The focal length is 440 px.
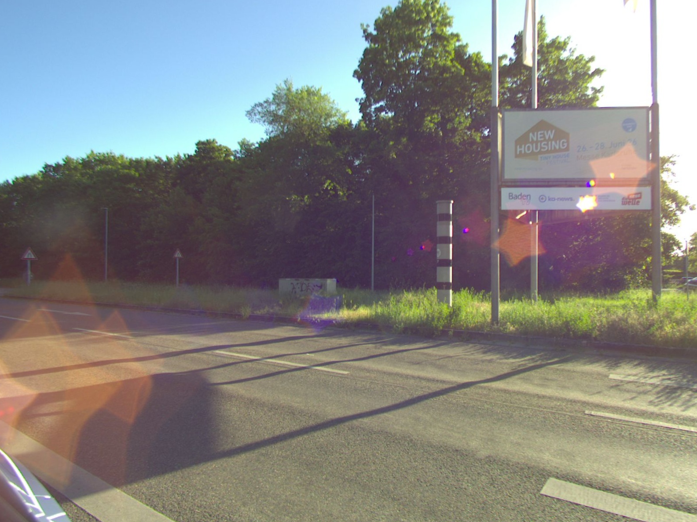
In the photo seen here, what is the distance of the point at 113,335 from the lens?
10463 millimetres

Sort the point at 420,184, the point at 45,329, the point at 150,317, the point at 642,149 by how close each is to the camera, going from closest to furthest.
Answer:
the point at 642,149
the point at 45,329
the point at 150,317
the point at 420,184

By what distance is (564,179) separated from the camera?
8.90 metres

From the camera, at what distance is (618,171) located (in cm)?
871

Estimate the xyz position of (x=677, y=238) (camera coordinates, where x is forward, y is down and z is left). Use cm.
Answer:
(2656, -136, -2061)

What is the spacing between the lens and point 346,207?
35.2 m

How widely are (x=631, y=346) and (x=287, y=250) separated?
96.4ft

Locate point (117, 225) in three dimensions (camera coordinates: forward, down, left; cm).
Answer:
(5105, -395, 2607)

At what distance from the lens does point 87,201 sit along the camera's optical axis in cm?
5692

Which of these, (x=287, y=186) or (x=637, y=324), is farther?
(x=287, y=186)

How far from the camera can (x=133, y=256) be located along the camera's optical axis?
56445mm

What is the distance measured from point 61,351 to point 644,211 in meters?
11.9

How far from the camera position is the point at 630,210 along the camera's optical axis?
9227mm

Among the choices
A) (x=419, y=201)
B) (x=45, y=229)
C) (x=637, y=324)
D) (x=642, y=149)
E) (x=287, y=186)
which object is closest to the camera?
(x=637, y=324)

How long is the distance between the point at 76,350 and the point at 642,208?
1149 centimetres

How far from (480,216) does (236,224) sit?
22.7 m

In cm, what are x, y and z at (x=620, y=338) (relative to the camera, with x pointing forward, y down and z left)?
(731, 129, -467)

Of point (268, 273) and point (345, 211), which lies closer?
point (345, 211)

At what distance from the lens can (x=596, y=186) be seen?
9221 millimetres

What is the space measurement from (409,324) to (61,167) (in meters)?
80.2

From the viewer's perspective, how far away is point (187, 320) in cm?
1335

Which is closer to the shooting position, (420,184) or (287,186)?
(420,184)

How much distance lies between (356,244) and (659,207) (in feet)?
83.2
